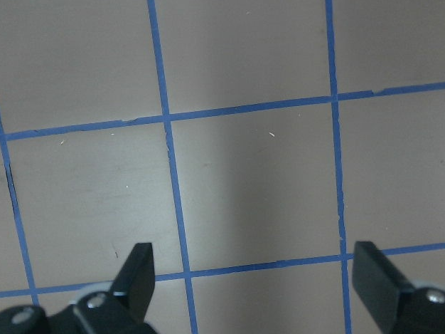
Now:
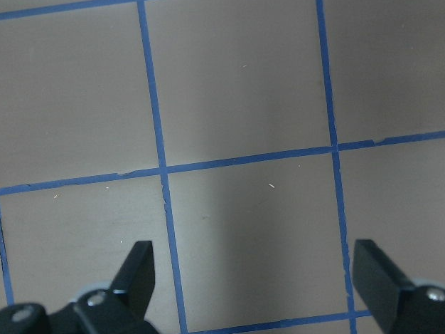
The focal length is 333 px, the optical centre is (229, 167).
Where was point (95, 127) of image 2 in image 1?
[99, 73]
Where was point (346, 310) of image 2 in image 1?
[339, 253]
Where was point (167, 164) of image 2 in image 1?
[170, 112]
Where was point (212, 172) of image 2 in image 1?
[215, 120]
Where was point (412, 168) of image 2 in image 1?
[409, 119]
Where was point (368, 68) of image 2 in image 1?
[371, 16]
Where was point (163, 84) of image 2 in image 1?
[166, 30]
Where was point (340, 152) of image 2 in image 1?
[339, 102]
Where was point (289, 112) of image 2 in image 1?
[291, 61]
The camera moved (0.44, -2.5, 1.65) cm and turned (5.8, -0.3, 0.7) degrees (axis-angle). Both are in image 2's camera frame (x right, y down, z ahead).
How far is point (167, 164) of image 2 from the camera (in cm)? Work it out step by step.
In image 1: (170, 112)
Lens distortion: small
Without the rotation = (170, 112) rotated by (-5.8, 0.3, -0.7) degrees = (172, 147)
Parallax in y = 147 - 164 = -17 px
Pixels from centre = 147 - 167 = -20 px
Depth = (focal length × move down - pixels from centre × move ahead) / parallax = (333 × (-2.5) - (-20) × 1.65) / (-17) = (-832.5 - (-33)) / (-17) = -799.5 / (-17) = 47.0 cm
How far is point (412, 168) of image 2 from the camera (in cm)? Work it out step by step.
In image 1: (409, 119)
Lens distortion: small
Without the rotation = (409, 119) rotated by (-5.8, 0.3, -0.7) degrees = (409, 151)
Parallax in y = 151 - 168 = -17 px
Pixels from centre = 151 - 167 = -16 px
Depth = (focal length × move down - pixels from centre × move ahead) / parallax = (333 × (-2.5) - (-16) × 1.65) / (-17) = (-832.5 - (-26.4)) / (-17) = -806.1 / (-17) = 47.4 cm
